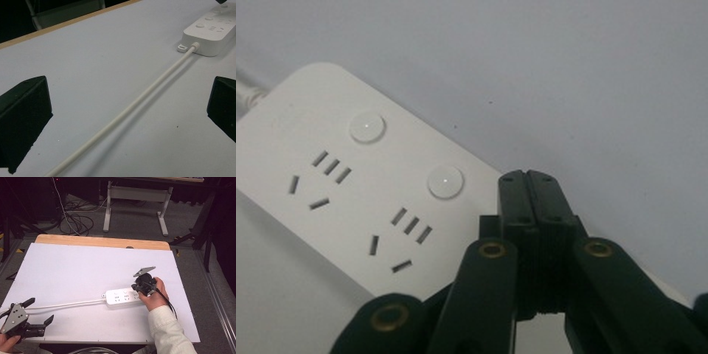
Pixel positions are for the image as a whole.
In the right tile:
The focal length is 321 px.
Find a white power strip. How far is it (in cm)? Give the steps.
Location: (353, 199)
Edges: (311, 245), (404, 111)
Apparent size = sqrt((404 - 311)^2 + (245 - 111)^2) = 163 px
Physical size ≈ 6.5 cm
Depth = focal length * physical size / apparent size = 321 * 6.5 / 163 = 12.8 cm
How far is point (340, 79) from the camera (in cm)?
14.1
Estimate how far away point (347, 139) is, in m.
0.13
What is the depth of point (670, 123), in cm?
18.0
